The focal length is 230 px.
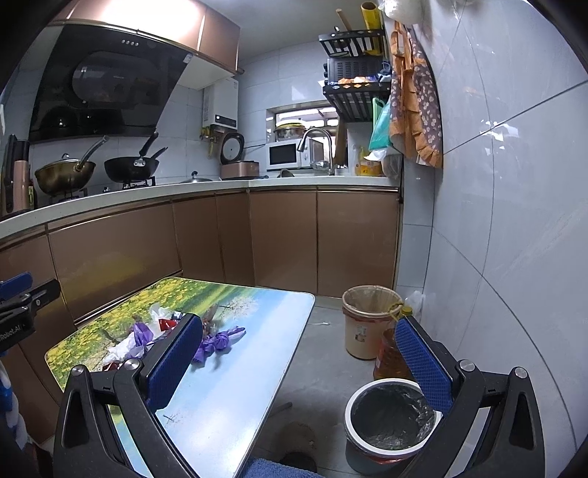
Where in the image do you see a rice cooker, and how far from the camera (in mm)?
[239,167], 1611 mm

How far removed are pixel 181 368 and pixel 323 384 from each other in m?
0.889

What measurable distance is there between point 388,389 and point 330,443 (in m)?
0.283

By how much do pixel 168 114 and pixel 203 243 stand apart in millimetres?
1051

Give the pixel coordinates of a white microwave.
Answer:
[289, 155]

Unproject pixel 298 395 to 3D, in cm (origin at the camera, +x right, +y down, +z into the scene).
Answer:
(-0.1, 56.4, 75.3)

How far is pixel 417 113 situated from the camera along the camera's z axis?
2.223ft

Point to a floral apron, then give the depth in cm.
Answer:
(415, 107), 67.0 cm

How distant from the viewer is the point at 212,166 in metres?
1.724

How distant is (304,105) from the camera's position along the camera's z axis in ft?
5.426

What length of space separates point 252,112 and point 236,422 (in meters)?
2.153

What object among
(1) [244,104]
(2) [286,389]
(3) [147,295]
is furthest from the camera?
(1) [244,104]

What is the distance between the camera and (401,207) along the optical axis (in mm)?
960

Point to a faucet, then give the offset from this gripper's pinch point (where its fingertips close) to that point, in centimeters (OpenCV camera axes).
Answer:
(331, 157), offset (23.6, -71.8, 142.1)

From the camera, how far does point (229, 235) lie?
4.040 feet

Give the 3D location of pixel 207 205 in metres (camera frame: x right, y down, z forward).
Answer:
(-0.456, -0.220, 1.039)

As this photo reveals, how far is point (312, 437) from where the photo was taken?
0.546m

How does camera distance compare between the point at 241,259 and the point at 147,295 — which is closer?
the point at 147,295

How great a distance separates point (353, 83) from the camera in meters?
0.937

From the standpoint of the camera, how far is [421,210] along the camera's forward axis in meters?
0.873

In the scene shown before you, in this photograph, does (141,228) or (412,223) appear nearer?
(141,228)
